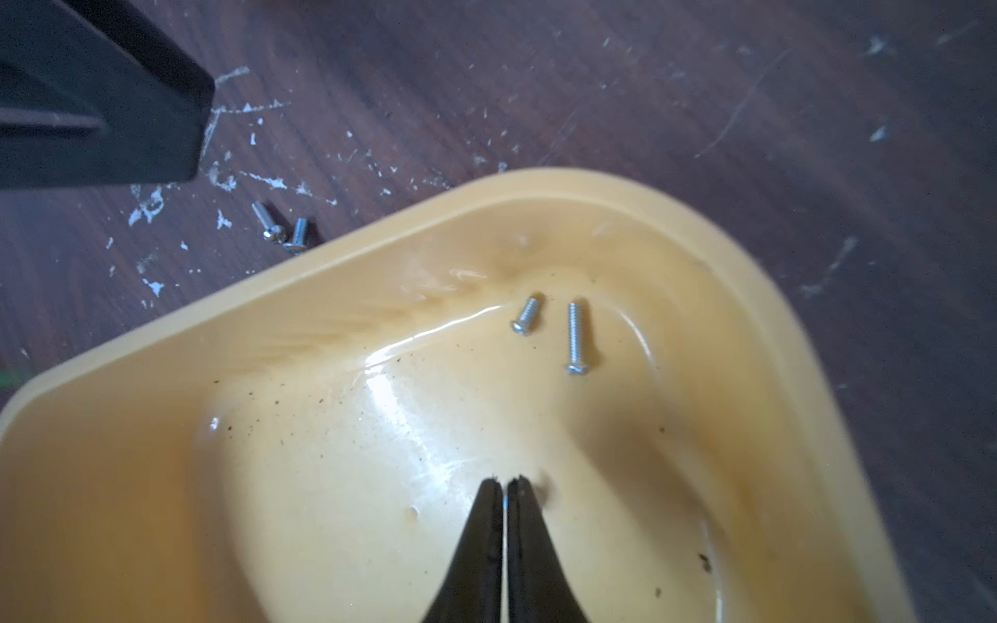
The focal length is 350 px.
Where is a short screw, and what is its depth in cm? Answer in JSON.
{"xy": [521, 325], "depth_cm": 12.8}
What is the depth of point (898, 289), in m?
0.102
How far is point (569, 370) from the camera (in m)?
0.125
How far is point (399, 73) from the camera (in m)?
0.149
